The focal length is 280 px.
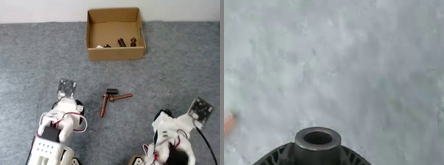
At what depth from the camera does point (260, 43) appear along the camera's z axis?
0.917ft

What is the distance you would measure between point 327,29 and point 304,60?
0.036m

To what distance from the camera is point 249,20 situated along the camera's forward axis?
29.3 centimetres

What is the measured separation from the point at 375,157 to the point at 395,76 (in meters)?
0.069

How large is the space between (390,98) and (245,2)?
18.3 centimetres

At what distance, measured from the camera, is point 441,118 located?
21.4cm

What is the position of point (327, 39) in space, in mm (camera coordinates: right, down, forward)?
(-6, -39, 262)

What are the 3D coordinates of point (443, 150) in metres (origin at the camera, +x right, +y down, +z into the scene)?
(0.081, 0.050, 0.204)

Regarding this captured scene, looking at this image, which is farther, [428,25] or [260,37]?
[260,37]

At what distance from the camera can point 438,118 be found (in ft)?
0.703

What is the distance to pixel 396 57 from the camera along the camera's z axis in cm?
24.0

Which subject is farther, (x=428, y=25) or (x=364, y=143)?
(x=428, y=25)

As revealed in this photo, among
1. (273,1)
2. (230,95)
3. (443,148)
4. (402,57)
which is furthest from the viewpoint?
(273,1)

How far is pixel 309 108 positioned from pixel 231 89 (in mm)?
82

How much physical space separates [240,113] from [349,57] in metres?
0.112

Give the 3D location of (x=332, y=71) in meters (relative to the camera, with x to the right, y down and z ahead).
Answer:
(-0.002, -0.010, 0.250)

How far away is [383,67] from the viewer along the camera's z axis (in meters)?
0.240

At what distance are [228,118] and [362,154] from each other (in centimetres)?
12.8

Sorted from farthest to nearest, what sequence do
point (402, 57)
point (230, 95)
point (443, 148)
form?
1. point (230, 95)
2. point (402, 57)
3. point (443, 148)

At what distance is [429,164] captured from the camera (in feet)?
0.666

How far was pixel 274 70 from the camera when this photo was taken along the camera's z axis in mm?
265

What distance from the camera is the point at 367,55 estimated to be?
0.247 m

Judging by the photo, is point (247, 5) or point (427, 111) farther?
point (247, 5)
